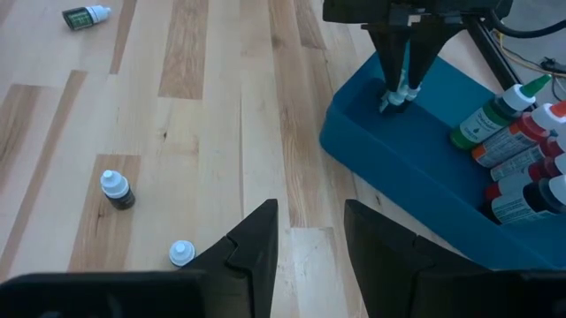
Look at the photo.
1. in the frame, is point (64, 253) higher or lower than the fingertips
In the frame, point (64, 253) appears lower than the fingertips.
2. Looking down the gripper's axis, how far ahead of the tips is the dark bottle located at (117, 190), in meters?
The dark bottle located at (117, 190) is 0.099 meters ahead.
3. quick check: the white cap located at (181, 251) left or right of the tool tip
For the white cap located at (181, 251), it's left.
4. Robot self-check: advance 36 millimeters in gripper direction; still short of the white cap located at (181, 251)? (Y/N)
Y.
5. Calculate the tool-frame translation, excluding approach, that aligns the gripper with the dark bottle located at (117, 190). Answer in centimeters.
In the gripper frame, pointing the fingers straight at the dark bottle located at (117, 190) calls for a shift of 13.7 centimeters left and 4.1 centimeters down.
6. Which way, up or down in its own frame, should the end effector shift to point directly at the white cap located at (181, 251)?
In gripper coordinates, pointing straight at the white cap located at (181, 251) requires the gripper to move down.
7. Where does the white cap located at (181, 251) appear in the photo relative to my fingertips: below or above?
The white cap located at (181, 251) appears below the fingertips in the photo.
